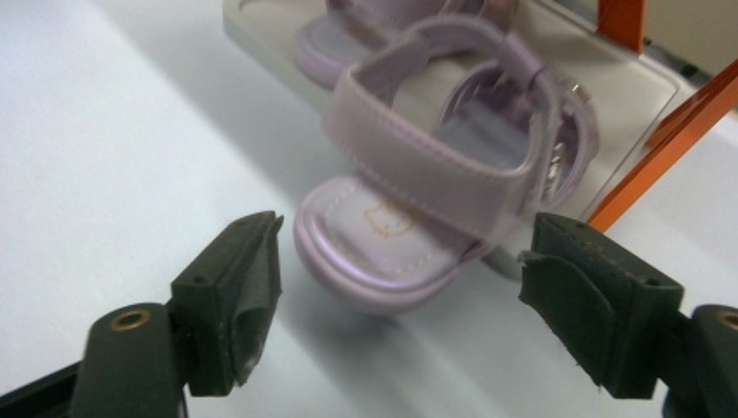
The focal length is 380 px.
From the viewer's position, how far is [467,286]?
157 mm

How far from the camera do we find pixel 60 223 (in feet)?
0.45

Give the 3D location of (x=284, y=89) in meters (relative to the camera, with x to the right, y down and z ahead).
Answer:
(-0.045, -0.065, 0.204)

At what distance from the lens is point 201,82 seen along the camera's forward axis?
0.20 metres

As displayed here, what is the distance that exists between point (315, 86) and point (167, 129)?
0.240 feet

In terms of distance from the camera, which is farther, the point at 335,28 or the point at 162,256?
the point at 335,28

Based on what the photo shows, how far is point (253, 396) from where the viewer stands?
0.390ft

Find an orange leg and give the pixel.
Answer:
[670,131]

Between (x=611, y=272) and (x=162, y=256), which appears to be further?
(x=162, y=256)

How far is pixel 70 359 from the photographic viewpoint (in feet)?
0.37

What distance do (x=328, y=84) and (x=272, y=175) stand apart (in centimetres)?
5.6

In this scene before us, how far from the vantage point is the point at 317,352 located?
0.13m

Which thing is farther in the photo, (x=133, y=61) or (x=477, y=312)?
(x=133, y=61)

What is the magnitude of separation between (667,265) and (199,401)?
0.701ft

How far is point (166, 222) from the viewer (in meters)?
0.15

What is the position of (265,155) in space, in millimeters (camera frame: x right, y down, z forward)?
(-47, -25, 175)

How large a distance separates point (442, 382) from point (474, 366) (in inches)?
0.55

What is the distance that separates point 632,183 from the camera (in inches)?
6.08
